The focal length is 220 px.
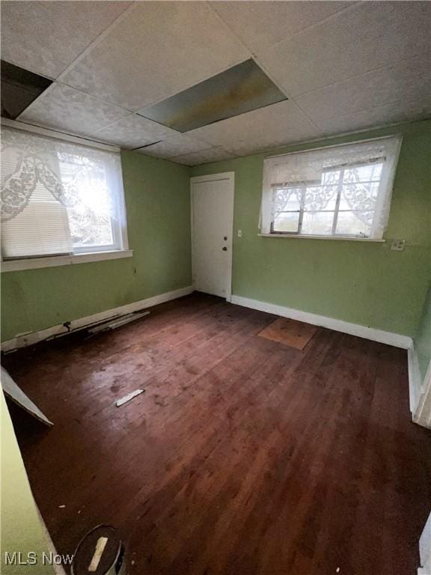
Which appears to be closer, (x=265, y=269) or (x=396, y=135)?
(x=396, y=135)

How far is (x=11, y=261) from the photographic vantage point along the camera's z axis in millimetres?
2279

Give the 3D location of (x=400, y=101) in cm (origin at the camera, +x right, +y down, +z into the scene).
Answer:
(150, -151, 179)

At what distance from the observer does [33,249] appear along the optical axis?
241 centimetres

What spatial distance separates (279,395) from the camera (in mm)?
1858

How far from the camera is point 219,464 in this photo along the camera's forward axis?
1.32 meters

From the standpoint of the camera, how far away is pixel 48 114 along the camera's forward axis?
2.04 metres

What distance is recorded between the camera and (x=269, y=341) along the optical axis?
2.70 metres

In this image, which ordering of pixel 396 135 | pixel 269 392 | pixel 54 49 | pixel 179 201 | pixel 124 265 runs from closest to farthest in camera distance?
1. pixel 54 49
2. pixel 269 392
3. pixel 396 135
4. pixel 124 265
5. pixel 179 201

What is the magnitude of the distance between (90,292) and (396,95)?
3.69 metres

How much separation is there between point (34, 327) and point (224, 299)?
108 inches

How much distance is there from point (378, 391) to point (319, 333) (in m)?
1.02

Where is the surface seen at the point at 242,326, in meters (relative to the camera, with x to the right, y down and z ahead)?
(0.38, 0.55, 3.06)

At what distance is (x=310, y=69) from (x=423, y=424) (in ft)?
8.41

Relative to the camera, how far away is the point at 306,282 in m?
3.11

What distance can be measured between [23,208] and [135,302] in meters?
1.80

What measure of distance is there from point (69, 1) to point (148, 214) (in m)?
2.53

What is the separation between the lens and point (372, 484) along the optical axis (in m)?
1.24

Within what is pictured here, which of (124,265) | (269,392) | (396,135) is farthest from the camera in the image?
(124,265)

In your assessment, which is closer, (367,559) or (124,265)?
(367,559)

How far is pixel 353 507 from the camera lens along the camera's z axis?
114 centimetres

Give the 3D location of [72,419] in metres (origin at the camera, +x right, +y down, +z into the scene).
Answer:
(-1.05, 0.97, 1.62)

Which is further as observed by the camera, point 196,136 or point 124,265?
point 124,265
